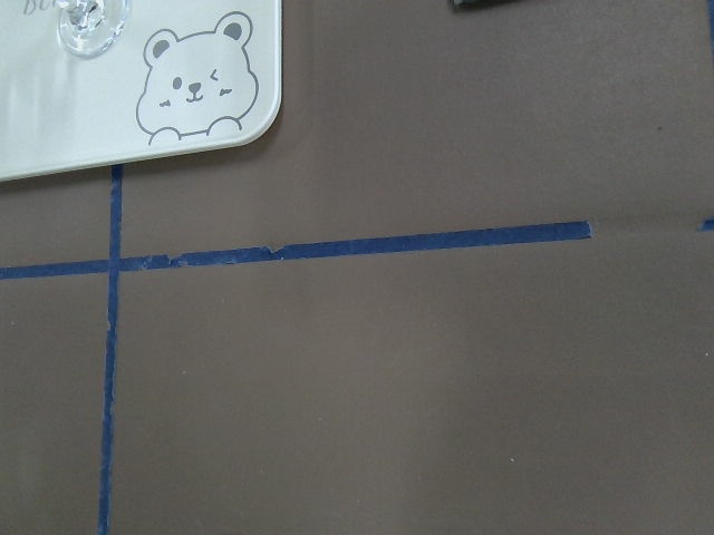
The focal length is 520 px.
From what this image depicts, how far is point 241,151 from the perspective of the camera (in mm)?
360

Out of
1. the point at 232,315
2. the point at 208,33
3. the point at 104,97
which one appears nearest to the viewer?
the point at 232,315

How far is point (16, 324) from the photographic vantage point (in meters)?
0.408

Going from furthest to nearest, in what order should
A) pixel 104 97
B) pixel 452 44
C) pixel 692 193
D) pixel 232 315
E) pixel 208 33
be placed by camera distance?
1. pixel 104 97
2. pixel 208 33
3. pixel 232 315
4. pixel 452 44
5. pixel 692 193

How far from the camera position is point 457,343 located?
300 mm

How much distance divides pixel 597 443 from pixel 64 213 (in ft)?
1.328

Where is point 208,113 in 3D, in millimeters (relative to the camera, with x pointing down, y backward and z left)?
(-110, -370, 108)

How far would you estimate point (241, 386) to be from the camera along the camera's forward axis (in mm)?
341

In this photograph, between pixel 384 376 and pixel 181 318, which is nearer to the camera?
pixel 384 376

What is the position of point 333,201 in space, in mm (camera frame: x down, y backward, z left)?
(-42, -334, 16)

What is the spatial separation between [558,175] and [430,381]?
13.9cm

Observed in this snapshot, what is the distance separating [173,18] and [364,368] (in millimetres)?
299

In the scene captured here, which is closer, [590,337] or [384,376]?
[590,337]

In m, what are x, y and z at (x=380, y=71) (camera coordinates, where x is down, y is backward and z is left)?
(-0.126, -0.334, -0.015)

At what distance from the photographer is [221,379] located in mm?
346

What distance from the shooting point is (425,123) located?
1.052 feet

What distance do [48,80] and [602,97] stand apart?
42.0 cm

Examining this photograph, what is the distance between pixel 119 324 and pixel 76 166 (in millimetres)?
127

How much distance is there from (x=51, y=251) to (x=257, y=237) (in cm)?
18.2

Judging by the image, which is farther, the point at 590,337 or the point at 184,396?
the point at 184,396

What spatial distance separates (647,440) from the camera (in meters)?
0.264

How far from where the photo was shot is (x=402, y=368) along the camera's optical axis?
308 mm

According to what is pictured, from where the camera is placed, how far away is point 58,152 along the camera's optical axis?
1.347 feet
